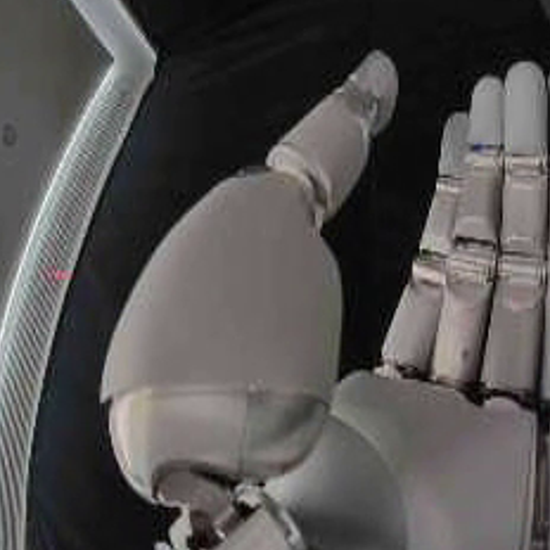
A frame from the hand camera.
From this vantage point, how far off is pixel (176, 148)?
A: 2.28m
B: 1.50m
=> B
Distance, pixel (401, 5) to pixel (133, 1)?
A: 3.76m
B: 1.71m
C: 8.28m
D: 18.21m
=> B
Measure how far pixel (169, 103) and pixel (148, 155) are from each other.
A: 0.14m
B: 0.27m
=> B
how about pixel (148, 155), is it farther than 0.7m from the camera
A: No
B: Yes
=> B
Please tell me the depth of pixel (178, 36) as seen from the camera.
A: 3.48m
B: 1.86m
=> B
